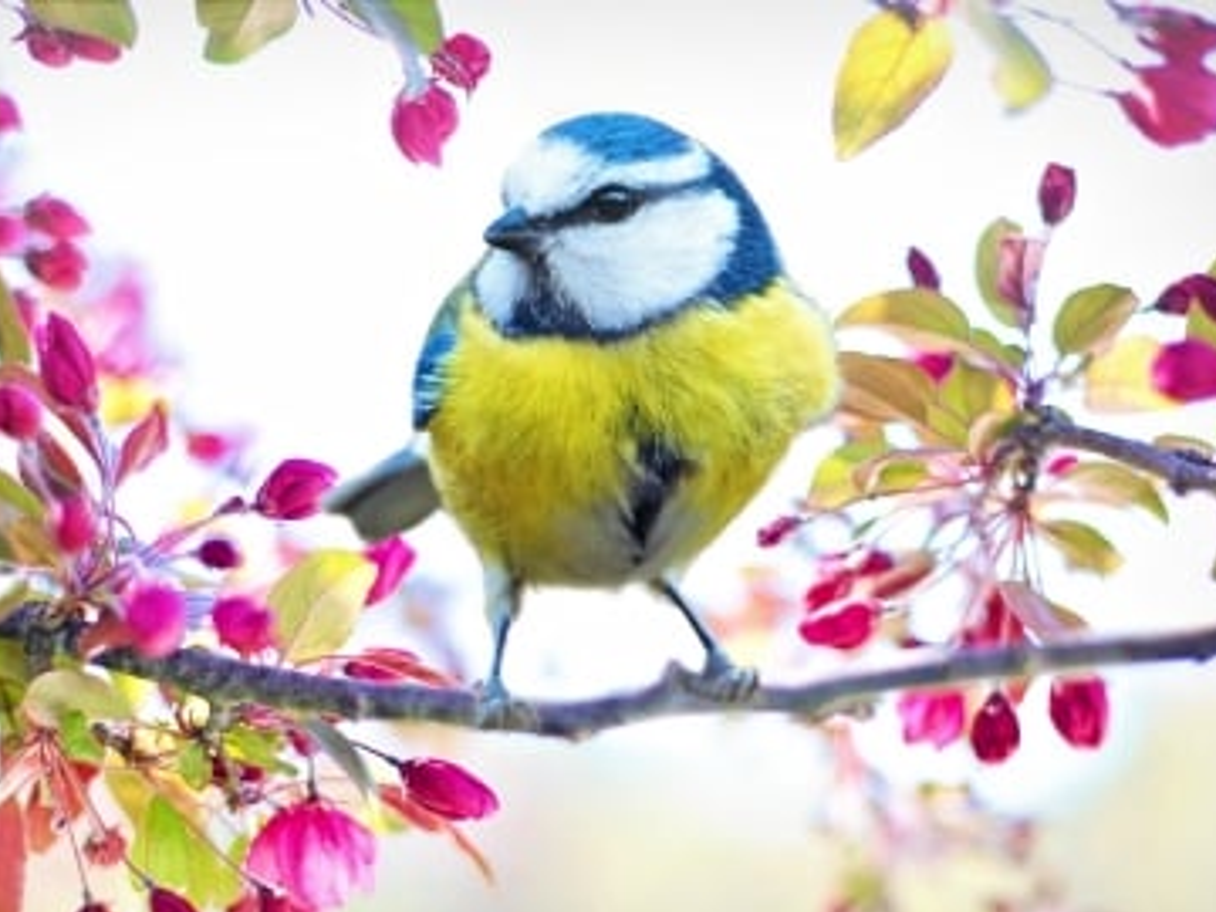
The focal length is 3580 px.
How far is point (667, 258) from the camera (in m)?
0.511
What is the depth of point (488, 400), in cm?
50.4
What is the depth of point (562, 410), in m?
0.497
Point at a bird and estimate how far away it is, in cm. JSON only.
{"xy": [602, 376], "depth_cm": 49.9}
